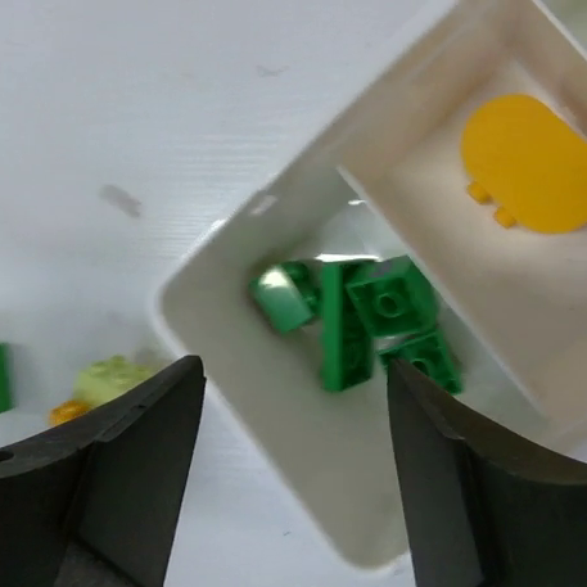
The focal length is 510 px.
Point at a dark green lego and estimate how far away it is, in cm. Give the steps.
Position in the image: (392, 294)
Edges: (376, 262), (411, 332)
Span in pixels = √((411 - 376)² + (332 - 262)²) = 78 px
True span ≈ 3.7 cm
Depth = focal length · true span / span in pixels = 510 · 3.7 / 78 = 24.2 cm
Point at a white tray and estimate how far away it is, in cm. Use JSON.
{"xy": [574, 328], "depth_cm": 23.4}
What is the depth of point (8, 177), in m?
0.327
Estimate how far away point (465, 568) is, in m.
0.071
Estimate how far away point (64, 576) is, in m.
0.070
